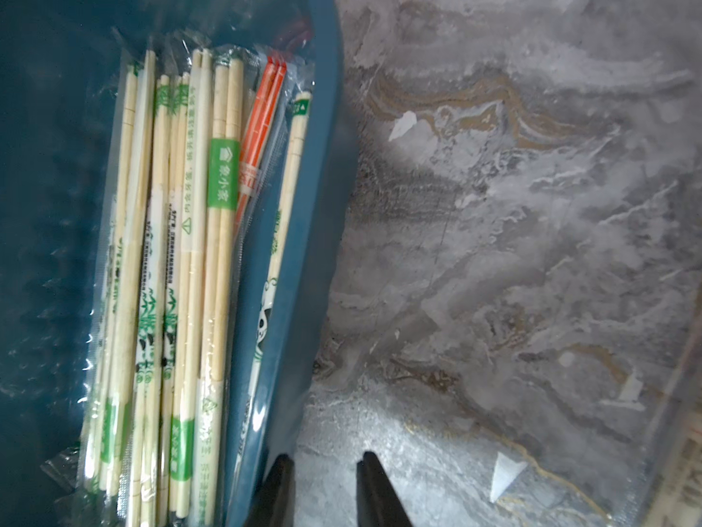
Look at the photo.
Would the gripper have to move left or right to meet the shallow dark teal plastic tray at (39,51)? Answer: Left
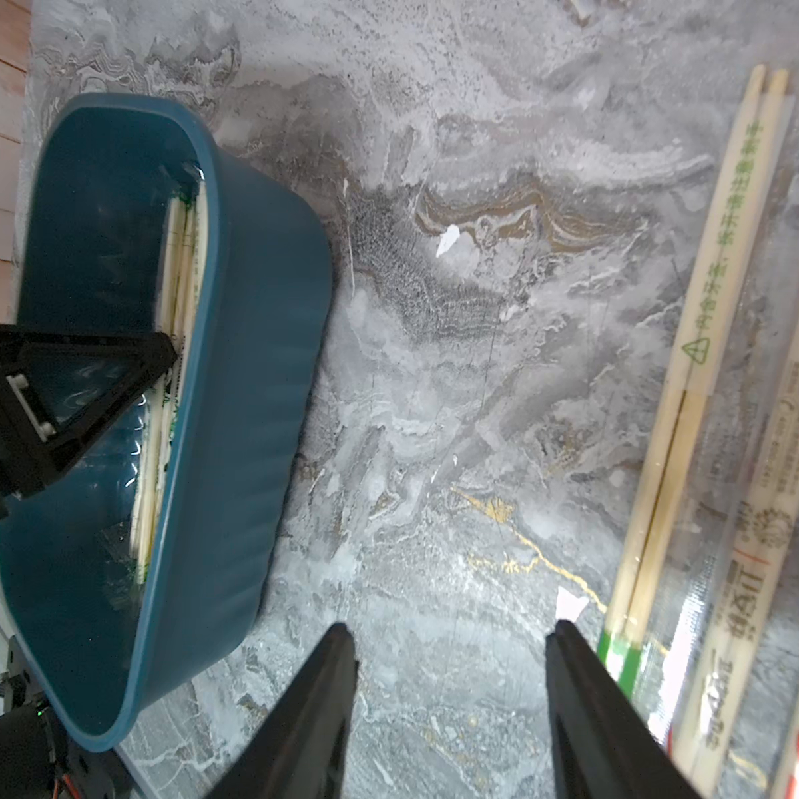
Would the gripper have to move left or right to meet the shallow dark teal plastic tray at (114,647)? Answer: Left
